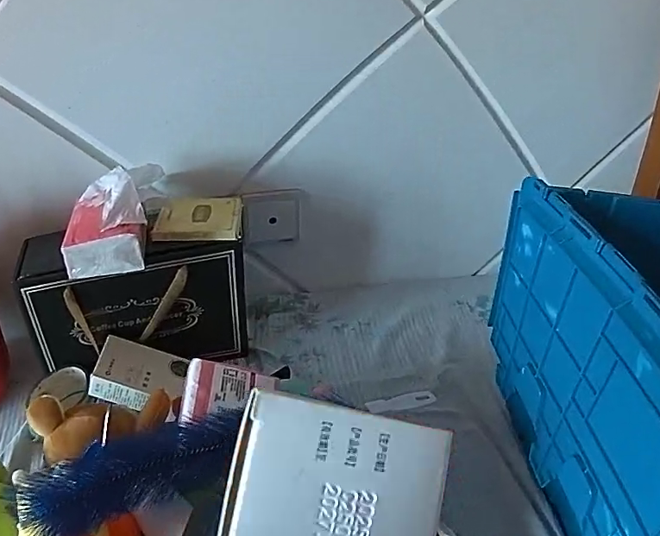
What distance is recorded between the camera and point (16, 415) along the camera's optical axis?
591 millimetres

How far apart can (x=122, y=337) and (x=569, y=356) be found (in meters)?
0.512

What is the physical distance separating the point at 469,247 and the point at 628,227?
14.13 inches

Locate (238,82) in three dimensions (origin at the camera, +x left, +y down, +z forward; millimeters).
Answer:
(114, -245, 656)

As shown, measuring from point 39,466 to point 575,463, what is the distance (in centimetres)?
57.9

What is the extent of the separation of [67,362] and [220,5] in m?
0.494

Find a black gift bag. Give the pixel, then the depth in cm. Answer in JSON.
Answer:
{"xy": [135, 311], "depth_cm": 61.6}

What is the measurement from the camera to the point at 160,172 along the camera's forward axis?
65.7cm

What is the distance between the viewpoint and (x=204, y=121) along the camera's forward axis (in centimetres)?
66.9

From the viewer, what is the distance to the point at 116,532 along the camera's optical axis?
34.8 cm

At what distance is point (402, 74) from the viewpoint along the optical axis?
70.9 cm

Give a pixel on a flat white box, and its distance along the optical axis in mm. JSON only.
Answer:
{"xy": [333, 509], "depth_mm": 77}

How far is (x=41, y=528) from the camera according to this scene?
28.5cm

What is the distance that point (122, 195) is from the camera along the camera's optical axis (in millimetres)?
567

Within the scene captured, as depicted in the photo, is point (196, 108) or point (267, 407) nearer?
point (267, 407)

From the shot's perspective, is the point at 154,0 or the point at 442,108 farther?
the point at 442,108

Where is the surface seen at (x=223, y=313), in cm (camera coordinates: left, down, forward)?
(13.5, 5.7, 66.6)

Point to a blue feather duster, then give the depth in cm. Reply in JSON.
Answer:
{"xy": [135, 475], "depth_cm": 33.5}

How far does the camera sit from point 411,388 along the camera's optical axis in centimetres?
67.7

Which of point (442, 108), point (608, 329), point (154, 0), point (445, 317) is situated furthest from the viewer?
point (445, 317)
